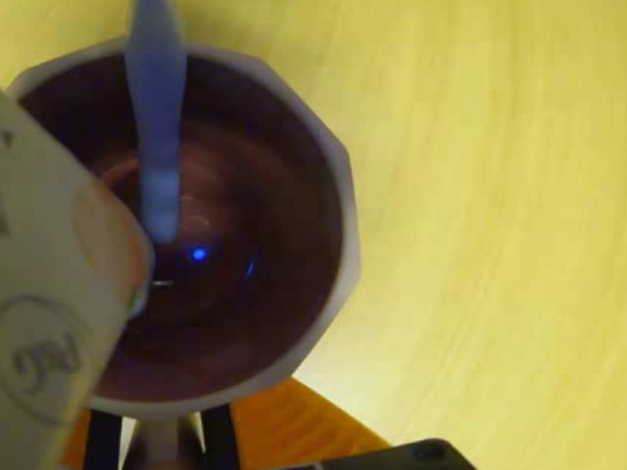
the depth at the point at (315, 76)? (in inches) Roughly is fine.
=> About 9 in.
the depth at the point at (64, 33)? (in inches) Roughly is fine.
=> About 8 in.
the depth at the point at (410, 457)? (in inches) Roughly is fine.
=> About 4 in.
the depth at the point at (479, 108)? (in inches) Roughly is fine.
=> About 10 in.
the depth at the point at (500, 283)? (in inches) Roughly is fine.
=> About 10 in.
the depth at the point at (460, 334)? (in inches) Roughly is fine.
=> About 10 in.
